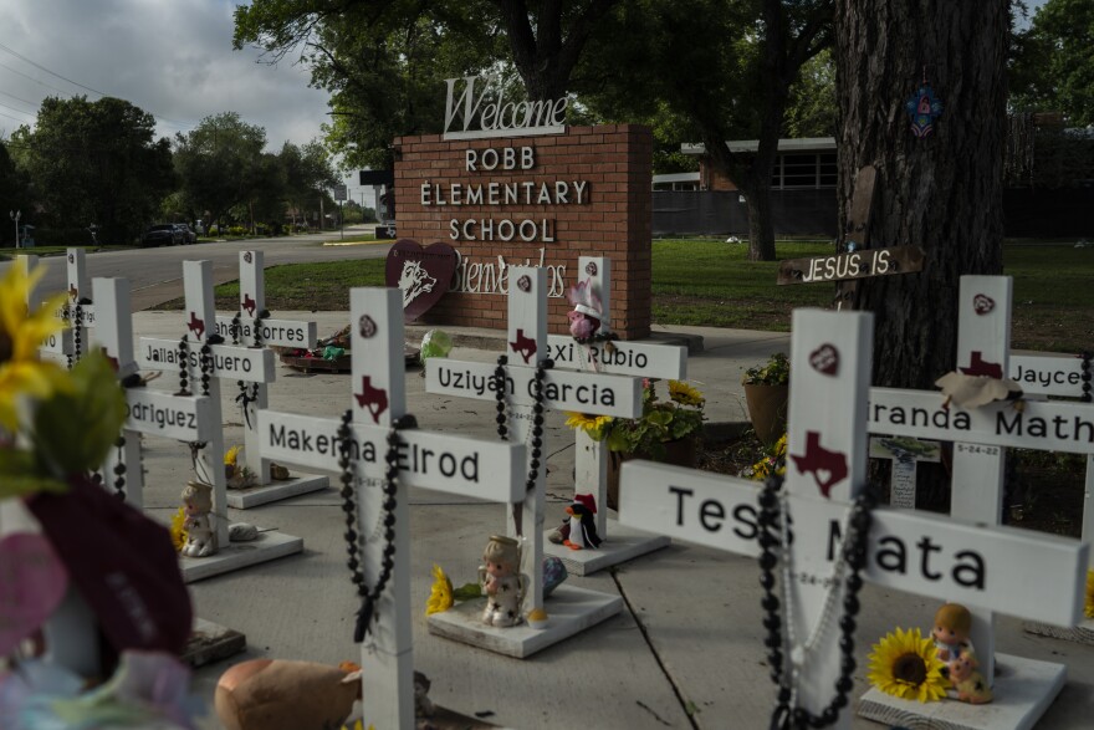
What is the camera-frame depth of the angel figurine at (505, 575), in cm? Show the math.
Opposite edges: (503, 535), (502, 627)
Physical size across the view ≈ 36.3 cm
Apparent size = sqrt((503 - 502)^2 + (627 - 535)^2) = 92 px
Focal length ≈ 1090 px
Depth = focal length * physical size / apparent size = 1090 * 36.3 / 92 = 430.1 cm
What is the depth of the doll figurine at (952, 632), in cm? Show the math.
Opposite edges: (952, 603), (952, 661)
Physical size across the view ≈ 19.7 cm
Apparent size = 661 - 603 = 58 px
Depth = focal length * physical size / apparent size = 1090 * 19.7 / 58 = 370.2 cm
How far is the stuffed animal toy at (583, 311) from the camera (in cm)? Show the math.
Opposite edges: (586, 279), (586, 343)
Physical size across the view ≈ 31.7 cm
Apparent size = 343 - 279 = 64 px
Depth = focal length * physical size / apparent size = 1090 * 31.7 / 64 = 539.9 cm
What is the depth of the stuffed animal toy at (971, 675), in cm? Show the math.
Opposite edges: (963, 651), (987, 703)
Physical size across the view ≈ 19.3 cm
Apparent size = sqrt((987 - 963)^2 + (703 - 651)^2) = 57 px
Depth = focal length * physical size / apparent size = 1090 * 19.3 / 57 = 369.1 cm
